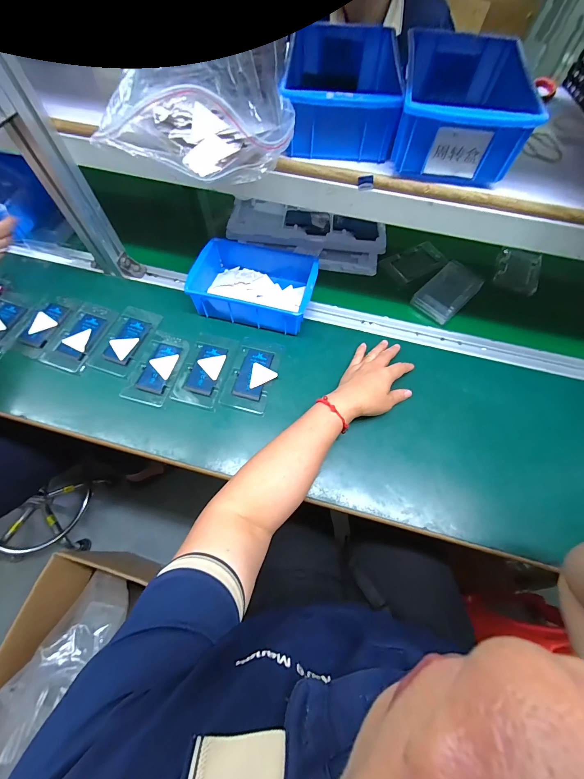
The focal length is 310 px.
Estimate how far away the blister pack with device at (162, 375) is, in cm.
50.4
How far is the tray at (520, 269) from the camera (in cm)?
61.8
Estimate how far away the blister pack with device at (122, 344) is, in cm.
52.4
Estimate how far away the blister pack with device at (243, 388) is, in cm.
49.7
